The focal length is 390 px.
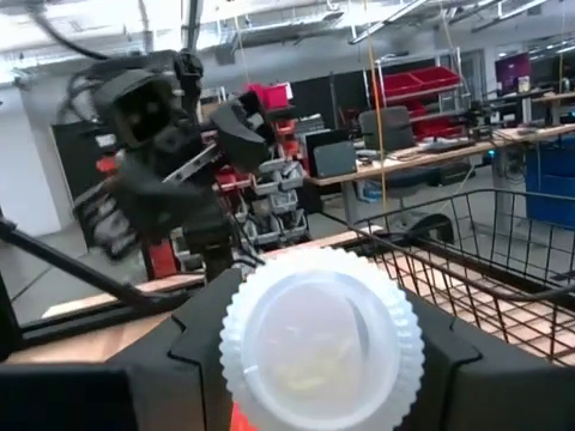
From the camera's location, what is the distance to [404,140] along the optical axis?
10.923 feet

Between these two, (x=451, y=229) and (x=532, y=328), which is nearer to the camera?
(x=532, y=328)

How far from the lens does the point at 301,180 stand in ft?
7.764

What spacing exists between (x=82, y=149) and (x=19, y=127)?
825mm

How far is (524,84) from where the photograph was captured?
5.003m

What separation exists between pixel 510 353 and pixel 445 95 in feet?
17.098

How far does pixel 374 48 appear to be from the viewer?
5.079m

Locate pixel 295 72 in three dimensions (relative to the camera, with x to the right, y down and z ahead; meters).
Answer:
(0.087, -1.800, 4.881)

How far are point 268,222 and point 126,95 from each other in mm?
2183

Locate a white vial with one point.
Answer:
[320,348]

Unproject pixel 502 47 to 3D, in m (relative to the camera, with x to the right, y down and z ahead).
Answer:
(2.792, -2.197, 5.230)

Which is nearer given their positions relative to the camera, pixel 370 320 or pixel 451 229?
pixel 370 320

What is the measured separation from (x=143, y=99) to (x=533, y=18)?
6.361 metres

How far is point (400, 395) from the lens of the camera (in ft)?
0.208

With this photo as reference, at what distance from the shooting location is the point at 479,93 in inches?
209.15

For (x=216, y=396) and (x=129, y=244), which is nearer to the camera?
(x=216, y=396)

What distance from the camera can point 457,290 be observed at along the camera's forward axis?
546mm

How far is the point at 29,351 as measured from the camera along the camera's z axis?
1.939ft
